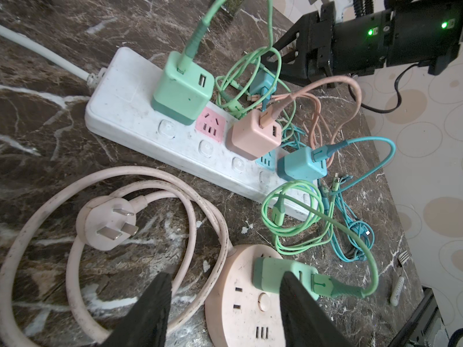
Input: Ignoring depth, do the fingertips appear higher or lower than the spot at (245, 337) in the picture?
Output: In the picture, the fingertips appear higher than the spot at (245, 337).
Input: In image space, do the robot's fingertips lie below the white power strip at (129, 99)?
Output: Yes.
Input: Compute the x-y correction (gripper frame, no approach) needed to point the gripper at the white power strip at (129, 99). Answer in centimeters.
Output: The sideways and vertical offset from the gripper's axis to the white power strip at (129, 99) is 7.9cm to the left and 6.6cm up.
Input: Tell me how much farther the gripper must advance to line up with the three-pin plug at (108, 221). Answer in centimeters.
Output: The three-pin plug at (108, 221) lies ahead of the gripper tips, along the gripper axis, by 5.0cm.
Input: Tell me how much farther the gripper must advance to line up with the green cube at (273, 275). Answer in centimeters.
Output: The green cube at (273, 275) lies ahead of the gripper tips, along the gripper axis, by 5.1cm.
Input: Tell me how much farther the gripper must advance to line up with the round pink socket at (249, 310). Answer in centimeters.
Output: The round pink socket at (249, 310) lies ahead of the gripper tips, along the gripper axis, by 4.5cm.
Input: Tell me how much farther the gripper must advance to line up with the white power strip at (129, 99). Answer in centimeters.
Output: The white power strip at (129, 99) lies ahead of the gripper tips, along the gripper axis, by 11.4cm.
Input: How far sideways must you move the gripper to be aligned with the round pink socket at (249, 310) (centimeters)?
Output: The lateral move that lines the hand up with the round pink socket at (249, 310) is 2.4cm to the right.
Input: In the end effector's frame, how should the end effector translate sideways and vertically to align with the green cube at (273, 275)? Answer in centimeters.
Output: The sideways and vertical offset from the gripper's axis to the green cube at (273, 275) is 4.4cm to the right and 6.1cm down.
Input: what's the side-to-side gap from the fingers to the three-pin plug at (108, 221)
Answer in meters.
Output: Laterally, the three-pin plug at (108, 221) lies away from the gripper tips by 0.081m to the left.
